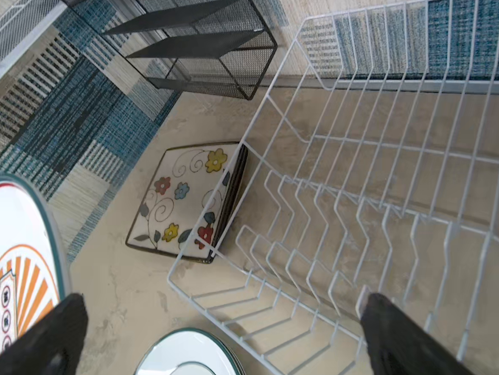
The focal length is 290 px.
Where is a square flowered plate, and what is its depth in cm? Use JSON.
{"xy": [191, 170], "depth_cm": 58.6}
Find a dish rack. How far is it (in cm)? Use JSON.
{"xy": [423, 173], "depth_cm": 37.9}
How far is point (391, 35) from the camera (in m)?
0.442
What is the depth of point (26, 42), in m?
0.566
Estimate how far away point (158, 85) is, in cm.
72.5
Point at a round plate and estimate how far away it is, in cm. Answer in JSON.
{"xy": [188, 373], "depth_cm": 39.8}
